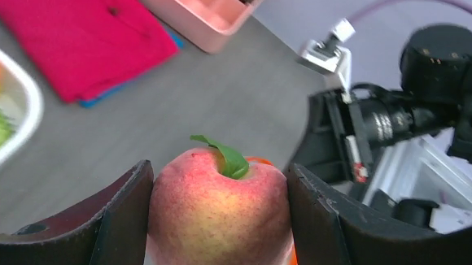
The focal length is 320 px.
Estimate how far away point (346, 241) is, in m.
0.077
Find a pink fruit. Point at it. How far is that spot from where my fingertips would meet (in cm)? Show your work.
Where the fingertips would meet: pixel (222, 167), depth ~ 14.9 cm
Pink fruit: pixel (220, 232), depth ~ 11.4 cm
Ahead = object depth - fingertip depth = 11.4 - 14.9 = -3.5 cm
Right of the fingertips ~ 0.0 cm
Down from the fingertips ~ 1.9 cm
Distance = sqrt(ahead**2 + right**2 + down**2) = sqrt((-3.5)**2 + 0.0**2 + 1.9**2) = 4.0 cm
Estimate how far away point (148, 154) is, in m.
0.538
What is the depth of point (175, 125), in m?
0.574
